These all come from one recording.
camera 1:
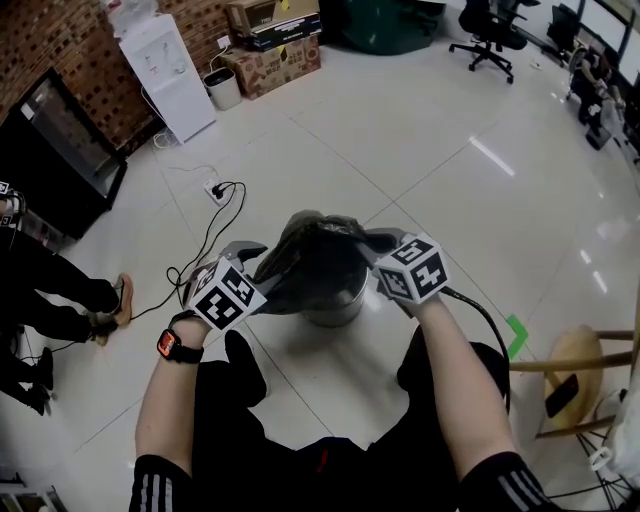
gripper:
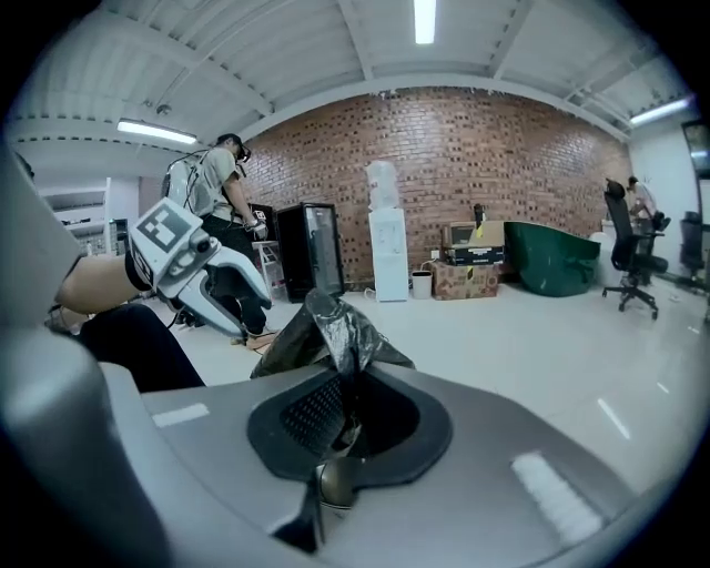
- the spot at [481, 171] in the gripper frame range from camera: 1.39 meters.
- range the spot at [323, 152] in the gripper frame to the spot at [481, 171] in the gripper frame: 1.85 meters.
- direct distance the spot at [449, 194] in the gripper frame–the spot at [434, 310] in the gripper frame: 1.28 meters.
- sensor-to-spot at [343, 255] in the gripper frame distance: 2.01 meters.
